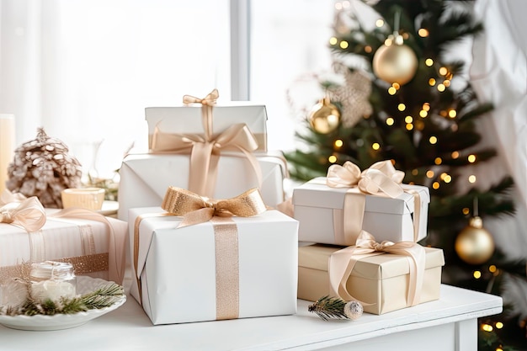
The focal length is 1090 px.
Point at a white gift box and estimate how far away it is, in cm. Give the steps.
Position in the image: (175, 173)
Edges: (119, 182), (286, 173)
Size in pixels = √((286 - 119)² + (182 - 173)²) = 167 px
Physical size ≈ 27.9 cm
Depth = focal length × physical size / size in pixels = 1090 × 27.9 / 167 = 182.1 cm
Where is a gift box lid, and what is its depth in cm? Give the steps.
Position in the image: (369, 263)
Edges: (298, 257), (443, 264)
Size in pixels = √((443 - 298)² + (264 - 257)²) = 145 px
Physical size ≈ 21.7 cm
Depth = focal length × physical size / size in pixels = 1090 × 21.7 / 145 = 163.1 cm
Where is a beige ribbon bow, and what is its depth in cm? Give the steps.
Position in the image: (207, 146)
Edges: (152, 138), (253, 155)
Size in pixels = √((253 - 152)² + (155 - 138)²) = 102 px
Physical size ≈ 17.3 cm
Depth = focal length × physical size / size in pixels = 1090 × 17.3 / 102 = 184.9 cm
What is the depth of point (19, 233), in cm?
163.0
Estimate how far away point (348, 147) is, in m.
2.479
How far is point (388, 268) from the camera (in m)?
1.617
